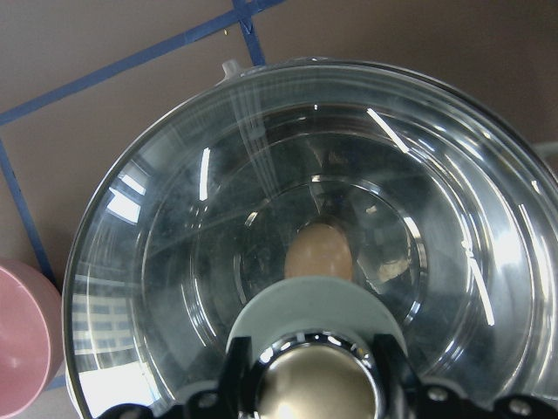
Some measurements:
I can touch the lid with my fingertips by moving 86 mm to the right, 53 mm up and 91 mm forward.
